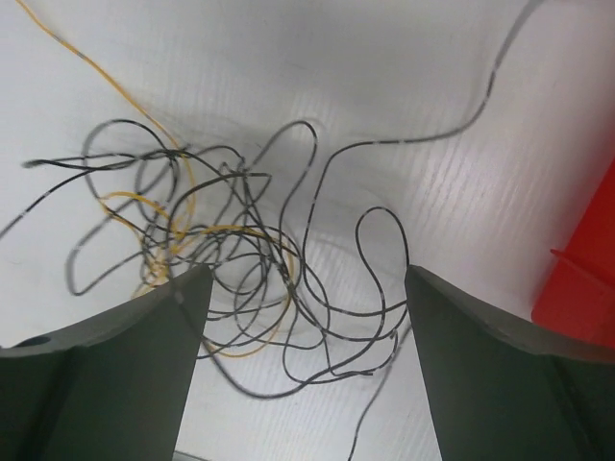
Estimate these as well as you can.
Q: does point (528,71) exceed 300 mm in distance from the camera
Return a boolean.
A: False
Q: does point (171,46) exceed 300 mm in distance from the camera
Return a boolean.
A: False
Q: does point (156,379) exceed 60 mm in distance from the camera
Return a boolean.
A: True
